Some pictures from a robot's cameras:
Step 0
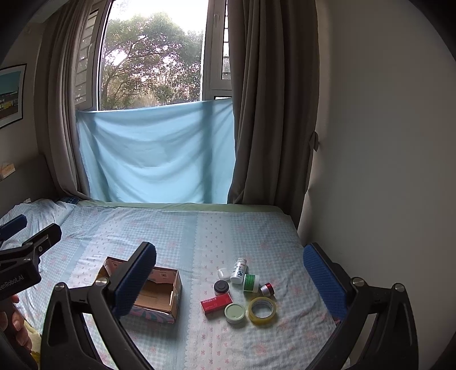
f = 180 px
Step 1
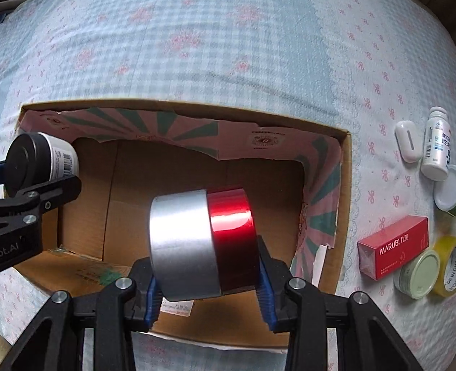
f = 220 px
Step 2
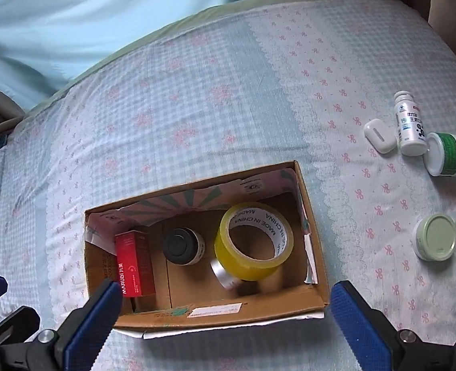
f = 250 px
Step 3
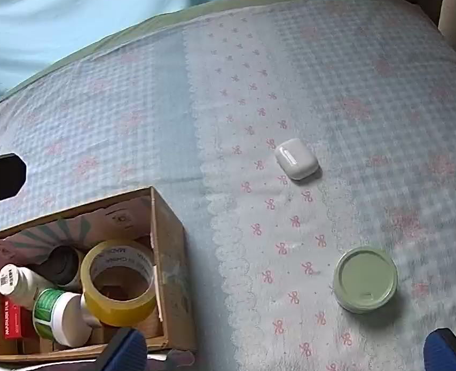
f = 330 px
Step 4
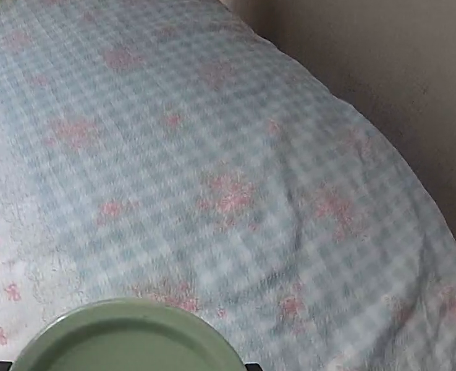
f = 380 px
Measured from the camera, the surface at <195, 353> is 8.7cm away.
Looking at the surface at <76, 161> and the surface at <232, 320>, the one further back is the surface at <76, 161>.
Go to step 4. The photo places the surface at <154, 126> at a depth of 35.4cm.
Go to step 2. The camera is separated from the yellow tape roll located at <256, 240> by 34.4cm.
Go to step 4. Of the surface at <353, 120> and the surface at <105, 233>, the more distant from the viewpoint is the surface at <353, 120>.
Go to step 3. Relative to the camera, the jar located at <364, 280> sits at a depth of 30.2cm.
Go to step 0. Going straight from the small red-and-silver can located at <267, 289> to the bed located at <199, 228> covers 47.3cm.
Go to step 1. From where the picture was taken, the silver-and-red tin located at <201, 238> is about 8.2cm away.
